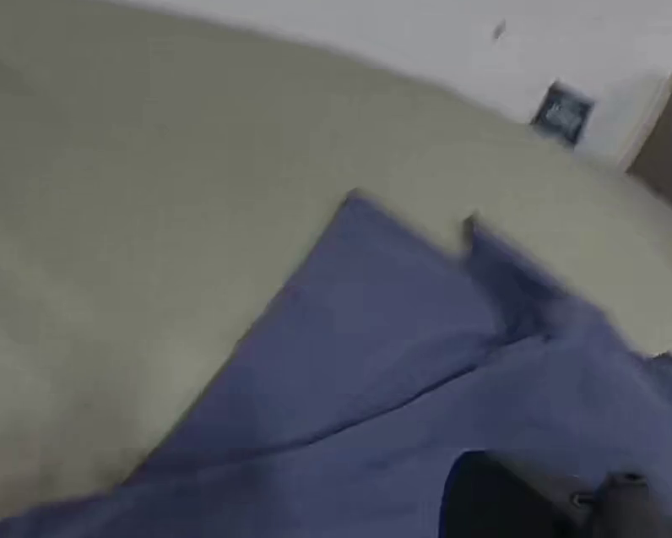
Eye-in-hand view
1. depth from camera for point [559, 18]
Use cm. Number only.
106.8
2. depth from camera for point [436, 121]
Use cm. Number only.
86.8
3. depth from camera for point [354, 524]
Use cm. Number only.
25.4
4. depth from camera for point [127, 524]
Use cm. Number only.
20.0
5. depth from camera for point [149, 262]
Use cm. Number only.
32.8
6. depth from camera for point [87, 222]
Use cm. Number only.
33.0
